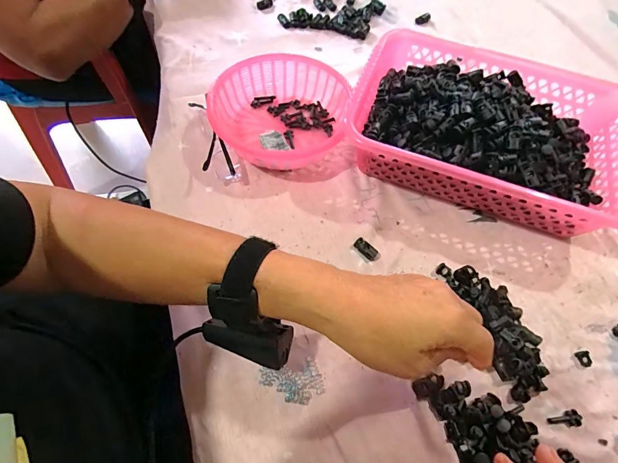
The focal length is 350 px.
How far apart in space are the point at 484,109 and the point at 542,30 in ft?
1.236

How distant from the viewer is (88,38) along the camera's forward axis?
1.699 ft

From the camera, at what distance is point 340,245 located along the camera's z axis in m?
0.377

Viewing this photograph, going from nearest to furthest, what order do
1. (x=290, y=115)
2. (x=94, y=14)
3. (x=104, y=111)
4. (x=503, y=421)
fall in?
(x=503, y=421) → (x=290, y=115) → (x=94, y=14) → (x=104, y=111)

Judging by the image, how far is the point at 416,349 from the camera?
234 millimetres

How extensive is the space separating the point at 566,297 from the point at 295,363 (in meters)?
0.284

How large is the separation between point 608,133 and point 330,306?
0.423 metres

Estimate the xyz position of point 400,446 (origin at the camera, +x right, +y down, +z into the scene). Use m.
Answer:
(0.074, 0.175, 0.290)

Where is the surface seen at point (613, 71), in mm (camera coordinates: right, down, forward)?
(478, -252, 563)

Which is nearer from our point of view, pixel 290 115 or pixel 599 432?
pixel 599 432

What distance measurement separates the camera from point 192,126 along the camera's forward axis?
17.48 inches

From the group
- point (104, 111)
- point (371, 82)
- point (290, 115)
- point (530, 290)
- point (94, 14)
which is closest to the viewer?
point (530, 290)

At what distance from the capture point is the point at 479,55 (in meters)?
0.445

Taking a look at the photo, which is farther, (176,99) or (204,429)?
(176,99)

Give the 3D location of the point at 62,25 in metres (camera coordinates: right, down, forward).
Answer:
(-0.336, -0.281, 0.479)

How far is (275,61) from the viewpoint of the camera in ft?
1.507

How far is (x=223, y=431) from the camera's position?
0.288 metres

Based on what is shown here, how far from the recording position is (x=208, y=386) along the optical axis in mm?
307

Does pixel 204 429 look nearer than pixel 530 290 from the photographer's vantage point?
Yes

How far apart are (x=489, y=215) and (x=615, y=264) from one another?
138 millimetres

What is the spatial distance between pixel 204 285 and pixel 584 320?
0.364 meters

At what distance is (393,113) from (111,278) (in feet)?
1.072

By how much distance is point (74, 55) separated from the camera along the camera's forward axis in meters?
0.517
